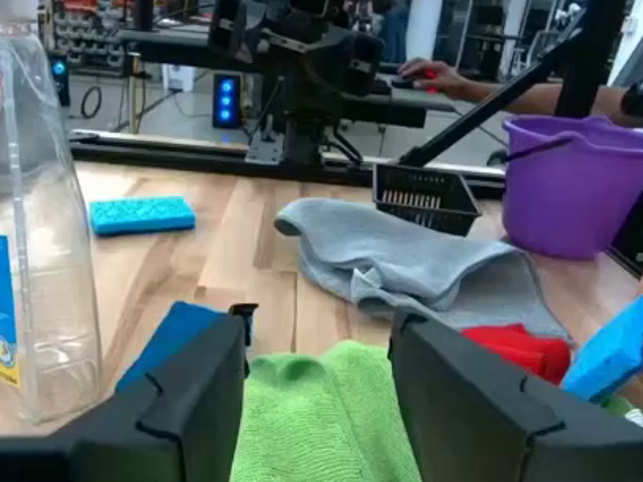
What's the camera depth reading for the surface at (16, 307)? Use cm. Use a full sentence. The range from the camera to the surface at (16, 307) is 24.2 cm.
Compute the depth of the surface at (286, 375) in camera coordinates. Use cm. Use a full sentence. The camera's distance to the surface at (286, 375) comes out to 28.1 cm.
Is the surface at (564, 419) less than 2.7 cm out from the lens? no
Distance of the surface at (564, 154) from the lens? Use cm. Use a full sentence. The surface at (564, 154) is at a depth of 50.6 cm.
